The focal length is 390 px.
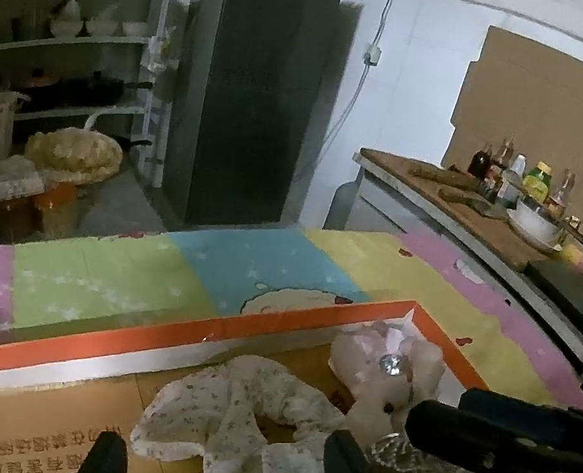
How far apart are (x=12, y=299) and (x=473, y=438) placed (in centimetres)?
25.8

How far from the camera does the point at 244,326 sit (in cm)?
19.9

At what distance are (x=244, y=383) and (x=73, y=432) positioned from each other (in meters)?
0.08

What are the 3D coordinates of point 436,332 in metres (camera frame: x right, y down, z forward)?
(0.099, 0.059, 0.247)

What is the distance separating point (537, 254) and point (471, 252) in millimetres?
215

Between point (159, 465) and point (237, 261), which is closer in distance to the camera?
point (159, 465)

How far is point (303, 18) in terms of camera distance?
5.374ft

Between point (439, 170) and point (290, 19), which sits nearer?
point (439, 170)

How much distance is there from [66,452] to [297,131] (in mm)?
2006

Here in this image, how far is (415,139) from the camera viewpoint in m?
1.64

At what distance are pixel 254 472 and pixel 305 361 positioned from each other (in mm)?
108

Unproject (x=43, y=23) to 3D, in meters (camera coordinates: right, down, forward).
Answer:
(-0.991, -1.030, 1.299)

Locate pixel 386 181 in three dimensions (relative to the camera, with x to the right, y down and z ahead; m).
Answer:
(0.263, -0.160, 1.060)

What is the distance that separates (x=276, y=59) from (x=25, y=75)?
115.8 cm

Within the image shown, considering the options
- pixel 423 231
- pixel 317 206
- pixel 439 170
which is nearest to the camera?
pixel 423 231

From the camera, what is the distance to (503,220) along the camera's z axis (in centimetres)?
103.2

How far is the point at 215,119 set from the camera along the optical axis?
1721 mm

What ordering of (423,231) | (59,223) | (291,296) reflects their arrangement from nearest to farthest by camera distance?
(291,296) < (59,223) < (423,231)

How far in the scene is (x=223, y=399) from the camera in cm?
14.0

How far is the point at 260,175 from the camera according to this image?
204.5 cm

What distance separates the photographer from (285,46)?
5.544 ft

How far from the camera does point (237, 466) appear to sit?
0.12 m

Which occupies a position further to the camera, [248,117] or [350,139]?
[350,139]
